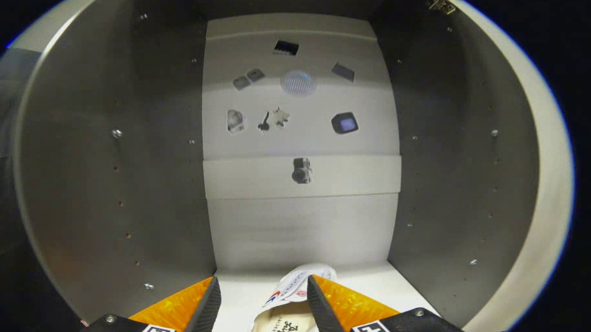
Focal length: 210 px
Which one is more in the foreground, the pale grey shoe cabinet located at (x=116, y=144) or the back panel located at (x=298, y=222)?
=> The pale grey shoe cabinet is in front.
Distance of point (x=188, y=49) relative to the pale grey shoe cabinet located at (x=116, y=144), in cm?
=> Just about 24 cm.
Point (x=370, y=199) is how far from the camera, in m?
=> About 0.36 m.
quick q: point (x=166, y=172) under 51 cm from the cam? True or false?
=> True
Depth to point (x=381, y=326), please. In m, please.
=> That's 0.06 m.
